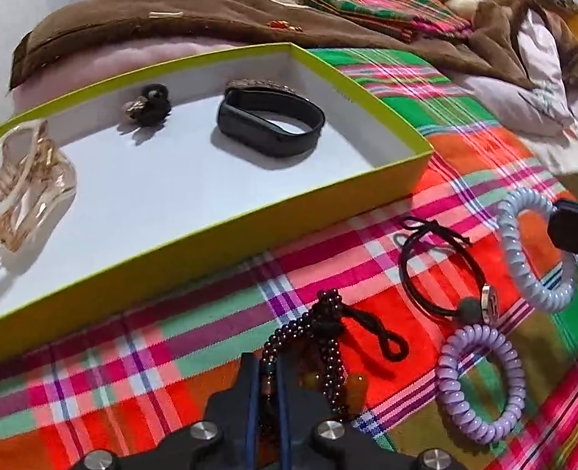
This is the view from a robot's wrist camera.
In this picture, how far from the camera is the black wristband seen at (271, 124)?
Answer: 18.5 centimetres or so.
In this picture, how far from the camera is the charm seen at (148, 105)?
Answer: 19.7 centimetres or so.
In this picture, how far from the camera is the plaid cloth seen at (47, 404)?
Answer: 9.8 centimetres or so.
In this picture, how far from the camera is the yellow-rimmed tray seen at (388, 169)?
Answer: 15.7 centimetres or so.
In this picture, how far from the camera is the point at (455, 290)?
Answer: 15.5 centimetres or so.
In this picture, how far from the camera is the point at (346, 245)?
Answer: 16.4 centimetres or so.
